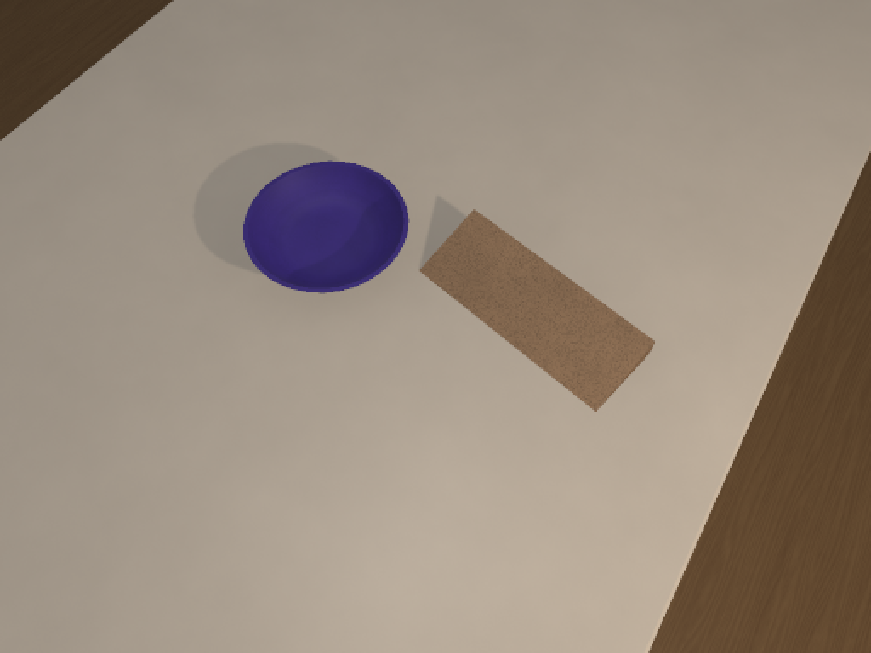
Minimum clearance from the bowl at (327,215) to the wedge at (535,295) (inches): 0.8 inches
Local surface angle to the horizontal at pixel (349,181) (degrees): 47 deg
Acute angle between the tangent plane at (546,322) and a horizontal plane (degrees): 17 deg
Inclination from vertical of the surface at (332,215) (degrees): 89 deg
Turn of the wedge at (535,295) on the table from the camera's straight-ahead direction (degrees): 46 deg
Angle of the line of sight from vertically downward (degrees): 30 deg
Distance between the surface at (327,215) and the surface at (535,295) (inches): 5.6 inches
